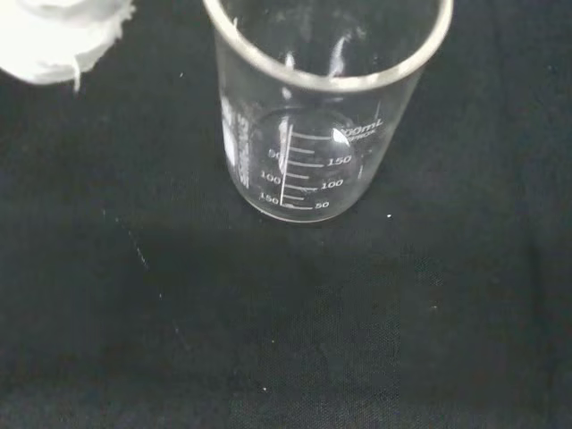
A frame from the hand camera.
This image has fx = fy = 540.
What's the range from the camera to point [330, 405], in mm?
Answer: Approximately 197 mm.
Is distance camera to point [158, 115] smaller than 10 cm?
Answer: No.
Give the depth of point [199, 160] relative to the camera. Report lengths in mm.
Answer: Approximately 232 mm.
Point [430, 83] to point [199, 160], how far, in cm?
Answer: Approximately 11.4 cm.
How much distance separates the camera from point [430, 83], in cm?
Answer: Approximately 25.7 cm.
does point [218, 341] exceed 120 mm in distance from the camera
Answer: Yes.
